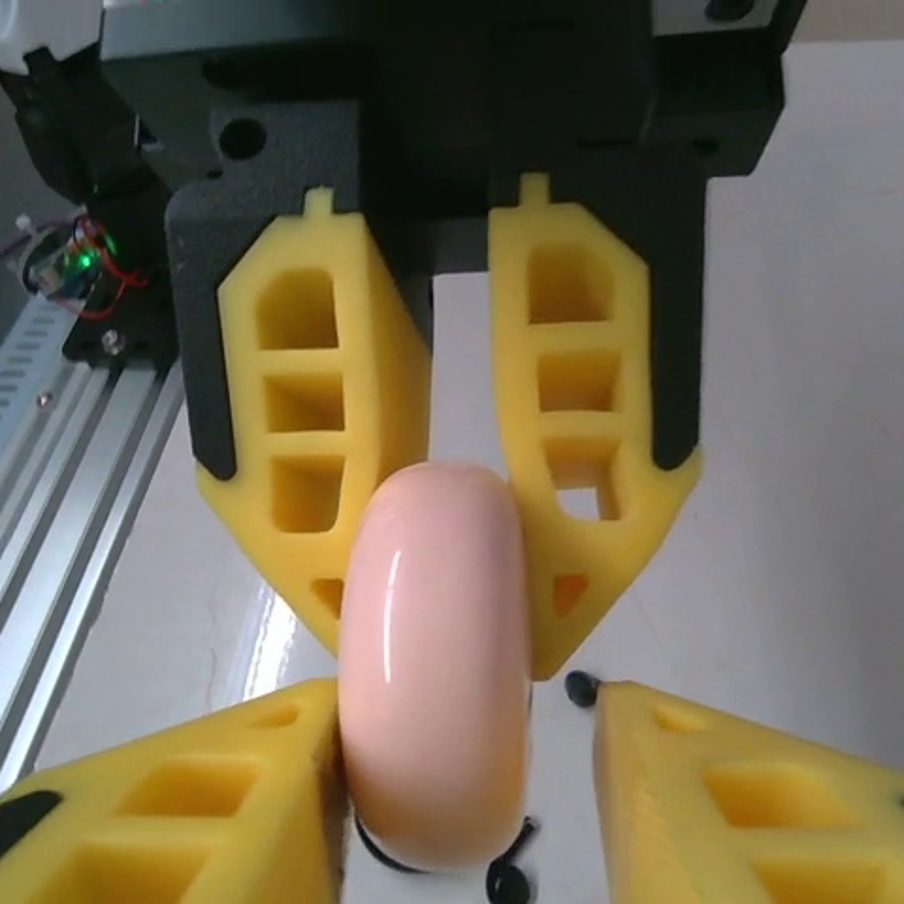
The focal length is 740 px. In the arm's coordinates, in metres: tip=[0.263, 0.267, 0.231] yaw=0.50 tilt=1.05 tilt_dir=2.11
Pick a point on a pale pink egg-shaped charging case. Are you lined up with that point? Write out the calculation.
Pale pink egg-shaped charging case: pixel (435, 613)
Where the gripper would land if it went straight down: (477, 717)
Error right in the picture ≈ -0.002 m
Error up in the picture ≈ 0.005 m
Picture right, in the arm's axes = (cos(yaw), sin(yaw)) = (cos(0.50), sin(0.50)) = (0.878, 0.479)
Picture up, in the arm's axes = (-sin(yaw), cos(yaw)) = (-0.479, 0.878)
Move = error right × picture right + error up × picture up = -0.002 × (0.878, 0.479) + 0.005 × (-0.479, 0.878) = (-0.004, 0.003) m
Goal = tip + move = (0.263, 0.267) + (-0.004, 0.003) = (0.259, 0.270) m
Length of the move = √((-0.004)² + 0.003²) = 0.005 m
Lined up (within 0.02 m)? 0.005 < 0.02, so yes
